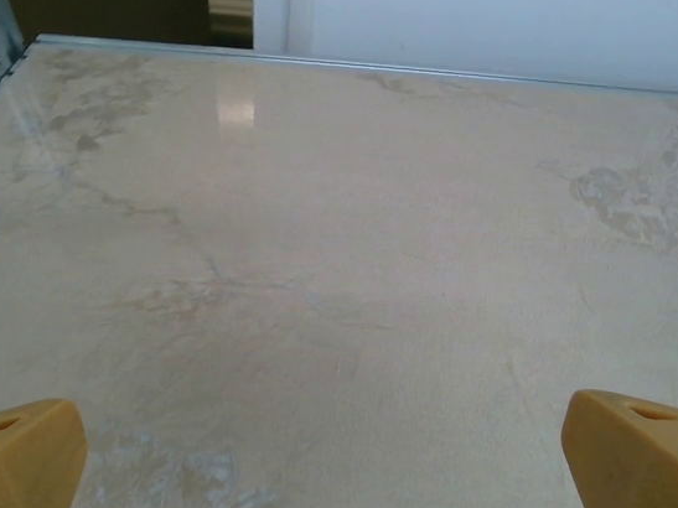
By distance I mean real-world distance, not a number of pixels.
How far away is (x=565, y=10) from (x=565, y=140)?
19.5 cm

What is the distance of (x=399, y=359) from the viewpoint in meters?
0.259

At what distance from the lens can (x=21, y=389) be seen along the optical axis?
22.5cm

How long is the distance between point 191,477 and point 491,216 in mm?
246

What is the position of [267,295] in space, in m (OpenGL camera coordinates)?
(-0.041, -0.024, -0.276)

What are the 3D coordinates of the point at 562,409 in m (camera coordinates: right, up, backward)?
(0.113, -0.079, -0.252)

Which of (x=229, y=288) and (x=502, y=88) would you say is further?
(x=502, y=88)

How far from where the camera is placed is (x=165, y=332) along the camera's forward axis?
0.830 ft

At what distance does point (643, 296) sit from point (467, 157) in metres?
0.152

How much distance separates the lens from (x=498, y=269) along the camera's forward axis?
30.8 centimetres

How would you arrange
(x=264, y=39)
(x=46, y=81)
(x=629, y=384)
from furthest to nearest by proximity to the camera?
1. (x=264, y=39)
2. (x=46, y=81)
3. (x=629, y=384)

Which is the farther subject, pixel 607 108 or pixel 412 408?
pixel 607 108

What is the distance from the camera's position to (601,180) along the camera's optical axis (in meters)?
0.378

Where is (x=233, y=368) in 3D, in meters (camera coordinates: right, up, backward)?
(-0.054, -0.058, -0.245)

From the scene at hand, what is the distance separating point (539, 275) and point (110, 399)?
255 millimetres

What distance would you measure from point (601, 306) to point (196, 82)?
351 mm

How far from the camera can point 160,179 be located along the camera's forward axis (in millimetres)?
326

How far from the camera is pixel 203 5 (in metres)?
0.511

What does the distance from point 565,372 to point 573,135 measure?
233 millimetres

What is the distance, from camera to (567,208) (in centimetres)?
35.2

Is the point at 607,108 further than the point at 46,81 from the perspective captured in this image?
Yes

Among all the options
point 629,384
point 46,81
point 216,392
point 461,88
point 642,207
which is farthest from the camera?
point 461,88

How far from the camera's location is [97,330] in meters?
0.249
